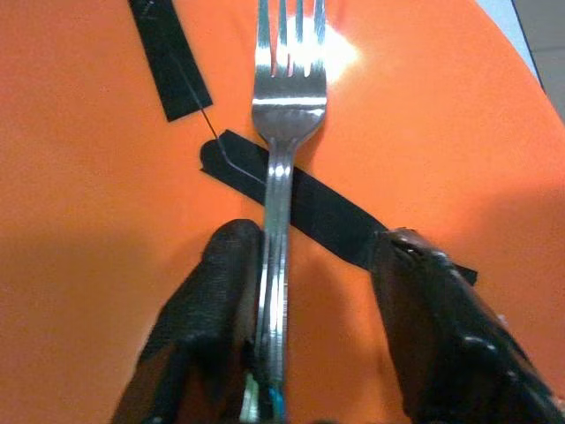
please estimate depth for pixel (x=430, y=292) Approx. 69 mm
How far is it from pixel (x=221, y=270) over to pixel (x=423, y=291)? Approx. 40 mm
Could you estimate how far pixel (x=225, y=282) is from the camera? Approx. 70 mm
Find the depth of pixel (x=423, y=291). Approx. 70 mm
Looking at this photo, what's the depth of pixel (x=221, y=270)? Approx. 72 mm
